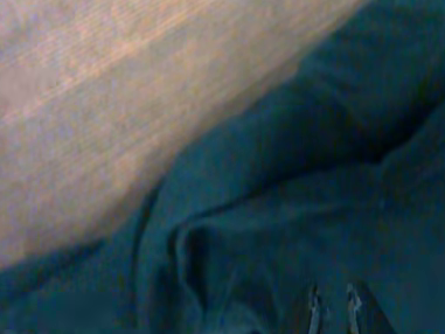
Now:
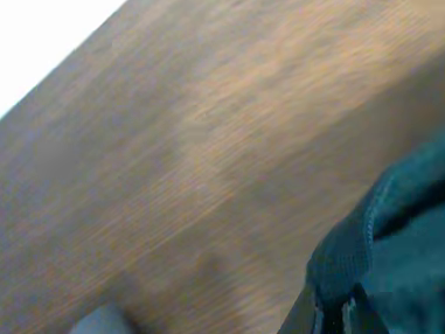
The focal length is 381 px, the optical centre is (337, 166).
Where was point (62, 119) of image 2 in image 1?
out of view
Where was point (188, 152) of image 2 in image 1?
out of view
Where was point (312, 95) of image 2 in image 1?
[52, 59]
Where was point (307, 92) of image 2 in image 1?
[47, 56]
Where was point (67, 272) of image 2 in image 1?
out of view
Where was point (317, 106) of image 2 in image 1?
[57, 71]
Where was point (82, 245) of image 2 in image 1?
out of view
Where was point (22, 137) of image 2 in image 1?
out of view
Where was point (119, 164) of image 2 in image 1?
out of view
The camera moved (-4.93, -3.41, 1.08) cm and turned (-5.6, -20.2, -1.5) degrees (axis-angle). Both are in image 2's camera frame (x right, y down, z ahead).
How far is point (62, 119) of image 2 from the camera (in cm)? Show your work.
Same point in image 1: out of view, so can't triangulate
Depth by eye ≈ 24.8 cm
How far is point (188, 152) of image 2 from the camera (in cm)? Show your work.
Same point in image 1: out of view, so can't triangulate
Depth by eye ≈ 21.0 cm
